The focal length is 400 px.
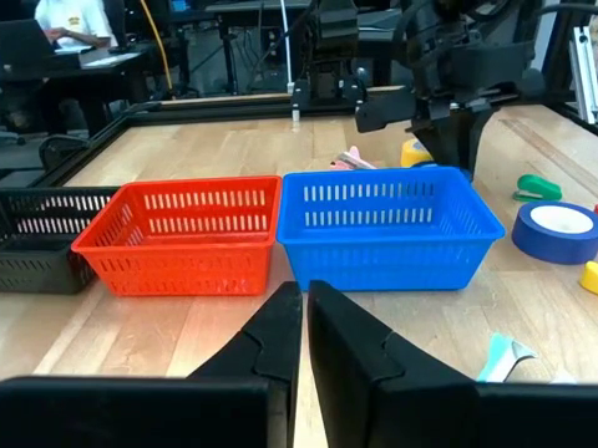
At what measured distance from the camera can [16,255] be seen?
0.294 metres

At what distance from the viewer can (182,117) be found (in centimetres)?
73.8

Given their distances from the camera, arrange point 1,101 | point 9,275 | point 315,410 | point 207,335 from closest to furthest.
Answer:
1. point 315,410
2. point 207,335
3. point 9,275
4. point 1,101

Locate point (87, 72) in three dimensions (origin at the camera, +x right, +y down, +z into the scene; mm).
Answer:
(-1018, -730, 1856)

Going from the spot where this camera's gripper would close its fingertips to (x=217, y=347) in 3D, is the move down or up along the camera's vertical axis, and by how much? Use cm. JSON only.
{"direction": "down", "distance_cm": 6.6}

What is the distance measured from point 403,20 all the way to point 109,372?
1.354 feet

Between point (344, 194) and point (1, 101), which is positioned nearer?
point (344, 194)

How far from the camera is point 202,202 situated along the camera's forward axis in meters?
0.381

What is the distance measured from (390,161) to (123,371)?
40.5cm

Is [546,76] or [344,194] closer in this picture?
[344,194]

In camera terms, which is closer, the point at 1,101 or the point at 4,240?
the point at 4,240

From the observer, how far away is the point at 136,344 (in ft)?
0.912

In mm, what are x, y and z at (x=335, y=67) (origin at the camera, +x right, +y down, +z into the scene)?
(59, -259, 677)

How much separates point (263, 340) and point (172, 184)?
1.078 feet

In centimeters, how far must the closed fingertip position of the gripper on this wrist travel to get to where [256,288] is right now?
20.6

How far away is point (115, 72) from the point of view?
191.6cm

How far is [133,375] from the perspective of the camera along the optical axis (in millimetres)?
255

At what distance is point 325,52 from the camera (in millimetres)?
651

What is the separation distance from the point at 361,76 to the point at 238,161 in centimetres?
30.4

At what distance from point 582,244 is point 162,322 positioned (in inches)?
13.05

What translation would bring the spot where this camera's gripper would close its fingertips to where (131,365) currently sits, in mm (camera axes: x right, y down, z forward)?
(-114, 75, 152)

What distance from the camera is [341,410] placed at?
0.239 ft

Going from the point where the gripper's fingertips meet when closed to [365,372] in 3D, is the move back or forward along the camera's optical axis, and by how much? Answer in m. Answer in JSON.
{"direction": "back", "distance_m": 0.048}

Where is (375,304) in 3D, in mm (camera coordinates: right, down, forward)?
(57, 61, 308)

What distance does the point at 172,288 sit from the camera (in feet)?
1.021

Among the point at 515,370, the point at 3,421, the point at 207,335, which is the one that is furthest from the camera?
the point at 207,335

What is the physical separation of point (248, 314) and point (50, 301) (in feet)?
0.557
